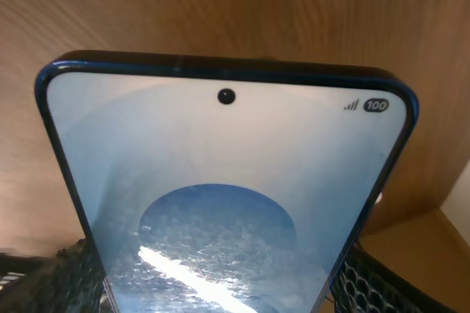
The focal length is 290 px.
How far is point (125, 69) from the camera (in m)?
0.054
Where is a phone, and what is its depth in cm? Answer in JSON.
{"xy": [227, 154], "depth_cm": 6.2}
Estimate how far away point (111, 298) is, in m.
0.095
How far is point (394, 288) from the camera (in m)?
0.065
